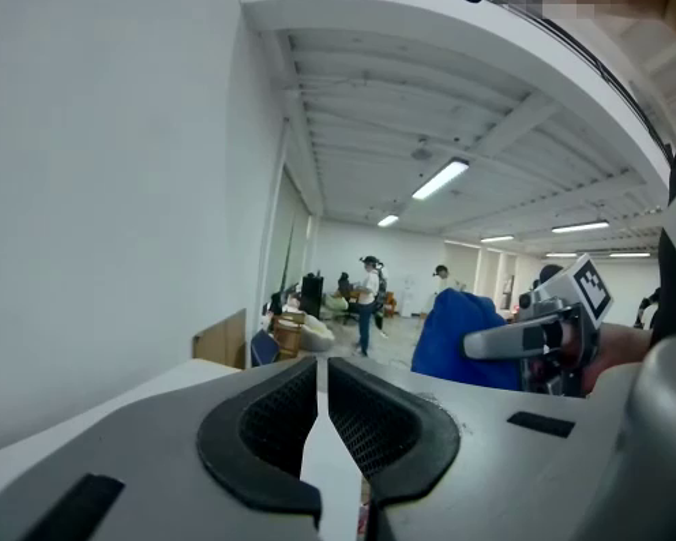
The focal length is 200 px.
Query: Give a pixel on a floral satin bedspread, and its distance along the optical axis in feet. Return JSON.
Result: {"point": null, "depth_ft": null}
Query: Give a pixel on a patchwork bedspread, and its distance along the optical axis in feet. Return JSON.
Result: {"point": null, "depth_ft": null}
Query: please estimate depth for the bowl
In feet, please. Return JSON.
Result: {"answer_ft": null}
Query: So is the cloth further from the camera than 0.9 ft, would you say? Return JSON.
Result: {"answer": false}
Query: Is the point at (446, 165) out past 3.9 ft from the camera? Return JSON.
Result: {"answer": true}
